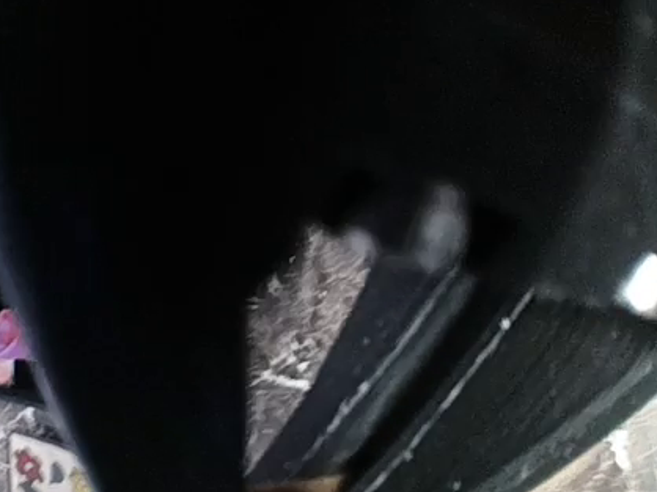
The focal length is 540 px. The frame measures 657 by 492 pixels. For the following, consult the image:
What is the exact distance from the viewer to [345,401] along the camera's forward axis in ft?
0.202

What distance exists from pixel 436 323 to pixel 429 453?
0.046 ft

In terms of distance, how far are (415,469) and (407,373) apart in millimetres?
11

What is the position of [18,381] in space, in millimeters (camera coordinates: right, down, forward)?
(-280, 126, 424)

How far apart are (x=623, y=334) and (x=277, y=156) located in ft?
0.115

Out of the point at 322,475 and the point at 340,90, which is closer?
the point at 340,90

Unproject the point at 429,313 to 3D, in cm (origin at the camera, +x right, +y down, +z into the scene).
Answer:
(1.1, 0.7, 5.8)

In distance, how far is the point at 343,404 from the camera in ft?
0.202

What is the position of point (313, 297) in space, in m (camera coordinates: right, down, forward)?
(-0.010, 0.037, 0.381)

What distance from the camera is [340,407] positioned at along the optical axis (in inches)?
2.42

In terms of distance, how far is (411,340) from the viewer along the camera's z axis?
0.193ft

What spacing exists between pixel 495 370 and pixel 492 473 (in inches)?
0.40

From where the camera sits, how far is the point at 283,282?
1.281ft

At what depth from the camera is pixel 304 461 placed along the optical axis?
2.44 inches

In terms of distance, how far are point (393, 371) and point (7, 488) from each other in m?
0.628

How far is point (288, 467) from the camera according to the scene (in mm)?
63

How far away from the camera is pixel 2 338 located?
371 mm

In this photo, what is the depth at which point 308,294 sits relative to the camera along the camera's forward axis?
1.256 ft

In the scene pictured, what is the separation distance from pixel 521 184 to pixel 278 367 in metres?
0.361
